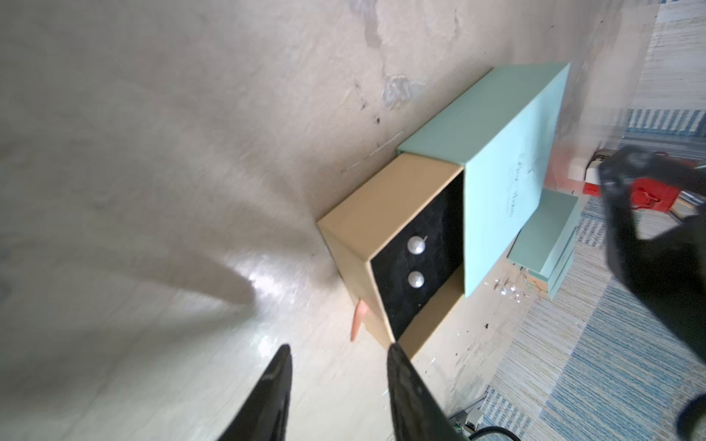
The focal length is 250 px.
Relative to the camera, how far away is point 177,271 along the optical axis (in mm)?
74

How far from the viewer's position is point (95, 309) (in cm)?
6.5

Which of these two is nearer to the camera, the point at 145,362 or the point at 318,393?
the point at 145,362

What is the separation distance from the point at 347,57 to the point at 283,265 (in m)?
0.075

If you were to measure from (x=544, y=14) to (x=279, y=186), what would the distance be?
0.669 ft

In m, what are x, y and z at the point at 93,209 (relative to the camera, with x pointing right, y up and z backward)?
(-0.058, 0.001, -0.058)

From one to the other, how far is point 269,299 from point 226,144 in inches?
2.29

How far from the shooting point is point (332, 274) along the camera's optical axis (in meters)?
0.117

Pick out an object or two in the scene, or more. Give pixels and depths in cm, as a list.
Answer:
- drawer [367,213]: 9.5 cm
- bench [153,160]: 6.2 cm
- earrings [416,245]: 11.8 cm
- mint sleeve [507,153]: 11.5 cm

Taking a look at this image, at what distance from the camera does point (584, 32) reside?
8.47 inches

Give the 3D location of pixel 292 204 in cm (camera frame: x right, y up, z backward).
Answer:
(-1.8, 0.3, -9.1)

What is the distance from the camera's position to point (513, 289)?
40.2 cm

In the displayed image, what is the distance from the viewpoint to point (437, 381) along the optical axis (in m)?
0.302

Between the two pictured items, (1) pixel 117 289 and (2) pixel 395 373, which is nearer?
(1) pixel 117 289

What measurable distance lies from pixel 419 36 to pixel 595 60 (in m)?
0.305

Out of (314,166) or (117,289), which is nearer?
(117,289)

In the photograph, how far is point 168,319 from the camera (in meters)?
0.077

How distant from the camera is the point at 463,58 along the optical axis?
12.3 centimetres
